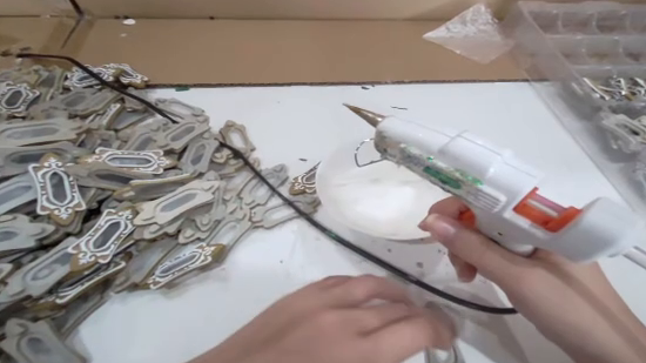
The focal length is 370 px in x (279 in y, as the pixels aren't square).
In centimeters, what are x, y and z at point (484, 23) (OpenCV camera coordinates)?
(21.6, -28.0, 45.7)

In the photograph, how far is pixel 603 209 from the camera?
0.120 metres

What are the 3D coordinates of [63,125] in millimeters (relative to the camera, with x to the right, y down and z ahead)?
(-178, -53, 269)

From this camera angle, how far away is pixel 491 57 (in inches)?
17.10

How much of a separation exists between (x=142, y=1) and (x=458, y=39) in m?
0.406

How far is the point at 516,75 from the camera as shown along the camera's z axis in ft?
1.367

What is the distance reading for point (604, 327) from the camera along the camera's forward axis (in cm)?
15.2

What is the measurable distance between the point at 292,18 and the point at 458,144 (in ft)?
1.426

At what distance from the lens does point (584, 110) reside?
0.359 metres

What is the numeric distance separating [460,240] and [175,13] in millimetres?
507

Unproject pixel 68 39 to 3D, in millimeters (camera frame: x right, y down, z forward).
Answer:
(-291, -219, 437)

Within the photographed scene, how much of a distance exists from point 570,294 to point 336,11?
1.599ft

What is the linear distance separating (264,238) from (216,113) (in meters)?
0.177

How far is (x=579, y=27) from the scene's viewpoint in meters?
0.449

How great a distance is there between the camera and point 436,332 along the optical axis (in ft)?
0.594

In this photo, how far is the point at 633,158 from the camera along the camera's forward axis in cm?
31.3

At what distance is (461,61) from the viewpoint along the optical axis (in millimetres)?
433
